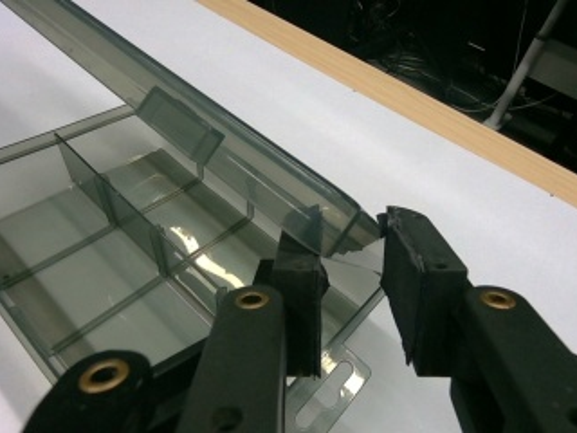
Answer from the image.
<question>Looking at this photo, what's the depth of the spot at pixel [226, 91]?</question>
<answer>Somewhere near 35.7 centimeters.</answer>
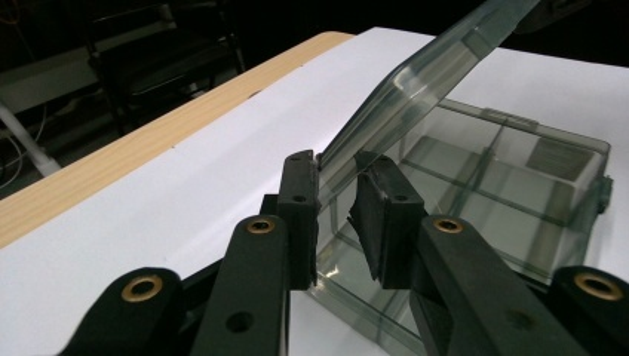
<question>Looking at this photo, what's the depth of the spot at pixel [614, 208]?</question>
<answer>Somewhere near 22.9 centimeters.</answer>
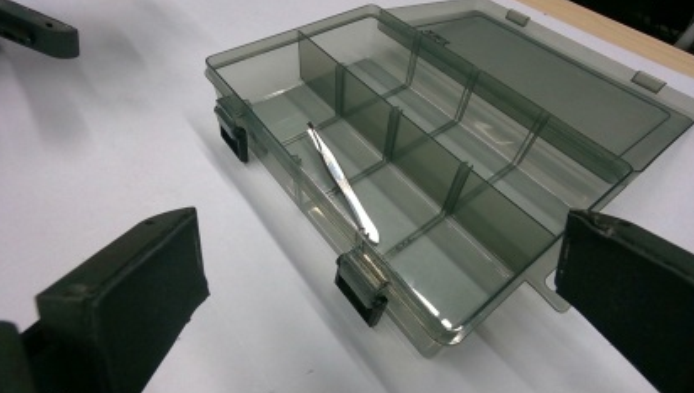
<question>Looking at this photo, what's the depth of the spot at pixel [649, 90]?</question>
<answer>Somewhere near 27.1 centimeters.</answer>
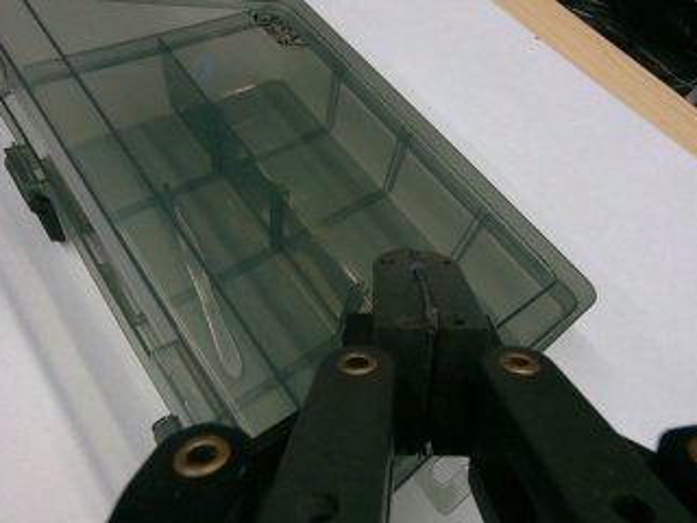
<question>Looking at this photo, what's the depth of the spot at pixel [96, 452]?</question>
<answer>Somewhere near 15.9 centimeters.</answer>
